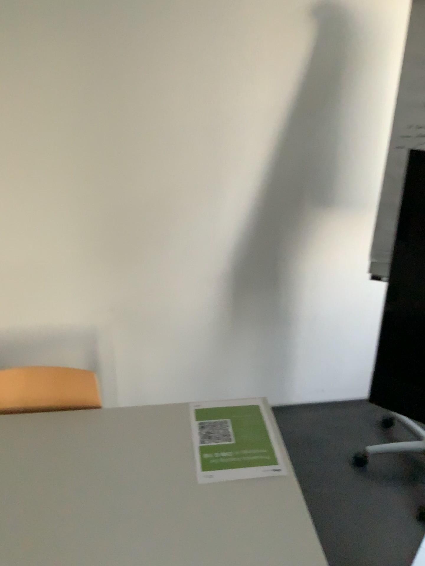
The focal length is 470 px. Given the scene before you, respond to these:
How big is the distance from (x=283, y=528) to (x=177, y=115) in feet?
4.97

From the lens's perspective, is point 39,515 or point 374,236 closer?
point 39,515

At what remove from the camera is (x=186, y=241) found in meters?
2.10

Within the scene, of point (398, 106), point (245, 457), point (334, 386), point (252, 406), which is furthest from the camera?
point (334, 386)

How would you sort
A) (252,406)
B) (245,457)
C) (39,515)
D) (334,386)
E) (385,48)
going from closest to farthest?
(39,515) < (245,457) < (252,406) < (385,48) < (334,386)

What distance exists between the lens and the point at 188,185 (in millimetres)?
2014

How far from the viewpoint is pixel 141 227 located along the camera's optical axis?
6.71 feet

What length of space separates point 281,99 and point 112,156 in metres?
0.73

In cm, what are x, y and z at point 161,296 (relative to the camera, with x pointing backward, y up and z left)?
(-218, -9, 23)

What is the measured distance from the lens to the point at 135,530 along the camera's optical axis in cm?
96

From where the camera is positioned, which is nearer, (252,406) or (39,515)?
(39,515)

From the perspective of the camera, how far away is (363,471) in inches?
82.0

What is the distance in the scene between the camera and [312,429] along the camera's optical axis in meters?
2.34

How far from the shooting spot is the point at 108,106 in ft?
6.04

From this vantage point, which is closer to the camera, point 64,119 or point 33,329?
point 64,119

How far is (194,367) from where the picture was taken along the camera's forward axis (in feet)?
7.70

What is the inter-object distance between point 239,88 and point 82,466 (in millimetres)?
1492

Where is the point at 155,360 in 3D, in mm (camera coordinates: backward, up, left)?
(-2291, -404, 273)

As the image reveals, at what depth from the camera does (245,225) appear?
2123 mm

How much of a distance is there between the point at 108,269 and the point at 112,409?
2.82 ft

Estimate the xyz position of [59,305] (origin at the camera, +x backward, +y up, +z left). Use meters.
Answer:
(-2.11, -0.13, 0.68)

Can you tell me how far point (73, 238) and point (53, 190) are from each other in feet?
0.71

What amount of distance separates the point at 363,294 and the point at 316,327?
0.93ft
